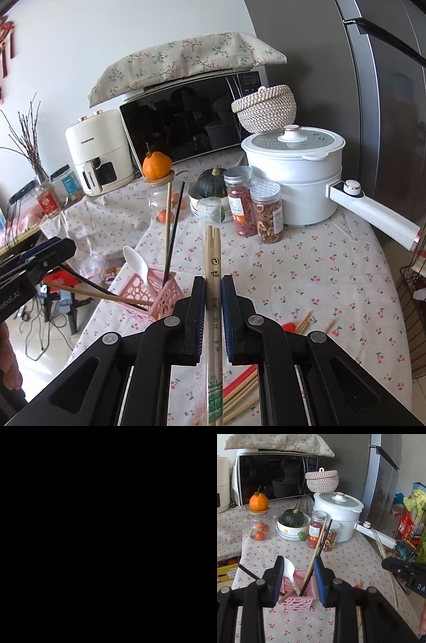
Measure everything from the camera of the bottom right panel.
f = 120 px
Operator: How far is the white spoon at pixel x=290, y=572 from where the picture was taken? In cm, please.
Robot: I'd say 25.4cm.
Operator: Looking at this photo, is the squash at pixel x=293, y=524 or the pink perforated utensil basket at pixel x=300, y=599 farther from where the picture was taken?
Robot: That's the squash.
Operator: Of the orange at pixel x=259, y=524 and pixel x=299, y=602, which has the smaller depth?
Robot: pixel x=299, y=602
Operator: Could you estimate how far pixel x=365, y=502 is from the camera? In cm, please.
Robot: Around 67.3cm.
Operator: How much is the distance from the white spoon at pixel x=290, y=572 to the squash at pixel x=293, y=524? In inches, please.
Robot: About 10.4in, straight-line.
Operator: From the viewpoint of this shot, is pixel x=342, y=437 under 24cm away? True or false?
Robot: false
